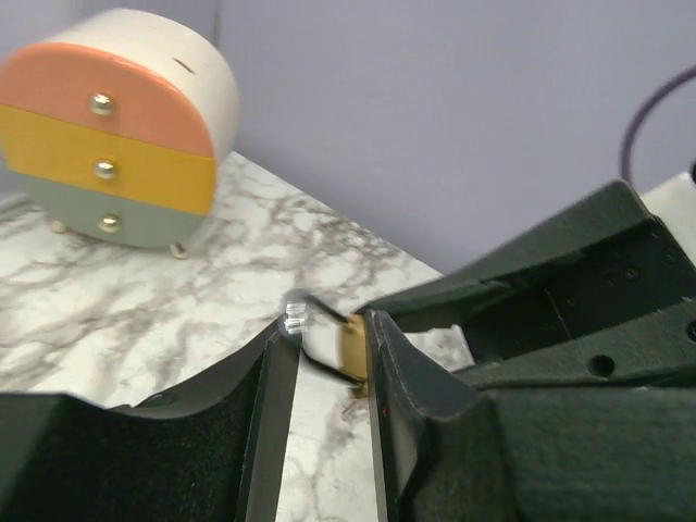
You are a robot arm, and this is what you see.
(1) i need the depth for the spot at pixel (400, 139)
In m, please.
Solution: Roughly 0.710 m.
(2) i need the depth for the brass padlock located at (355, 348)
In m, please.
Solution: Roughly 0.158 m.
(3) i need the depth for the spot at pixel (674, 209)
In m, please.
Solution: Roughly 0.171 m.
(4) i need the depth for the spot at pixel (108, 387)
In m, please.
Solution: Roughly 0.432 m.
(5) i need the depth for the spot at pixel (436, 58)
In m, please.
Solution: Roughly 0.623 m.
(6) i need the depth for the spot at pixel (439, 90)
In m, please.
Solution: Roughly 0.644 m.
